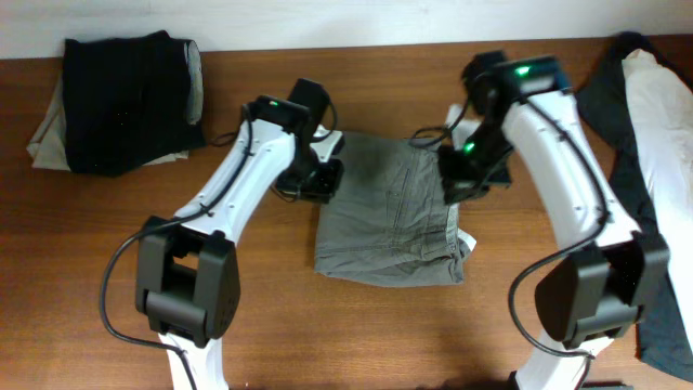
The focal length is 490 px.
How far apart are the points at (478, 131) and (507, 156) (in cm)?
5.1
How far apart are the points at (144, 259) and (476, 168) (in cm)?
43.2
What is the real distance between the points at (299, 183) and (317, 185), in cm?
3.2
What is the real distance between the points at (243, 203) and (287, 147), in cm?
10.3
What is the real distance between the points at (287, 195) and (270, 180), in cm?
21.3
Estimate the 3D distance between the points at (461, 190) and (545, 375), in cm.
25.9
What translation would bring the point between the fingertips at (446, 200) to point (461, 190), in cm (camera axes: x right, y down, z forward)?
0.3, -1.6, -8.8
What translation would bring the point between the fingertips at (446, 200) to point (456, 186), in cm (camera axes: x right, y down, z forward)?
-0.6, -2.1, -9.7
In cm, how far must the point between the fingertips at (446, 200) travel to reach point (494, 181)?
10.4
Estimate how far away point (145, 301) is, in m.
0.507
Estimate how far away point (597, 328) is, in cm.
49.2
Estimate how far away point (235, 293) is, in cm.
52.0
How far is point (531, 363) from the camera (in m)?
0.646
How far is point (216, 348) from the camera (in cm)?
58.8
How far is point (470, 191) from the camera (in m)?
0.702
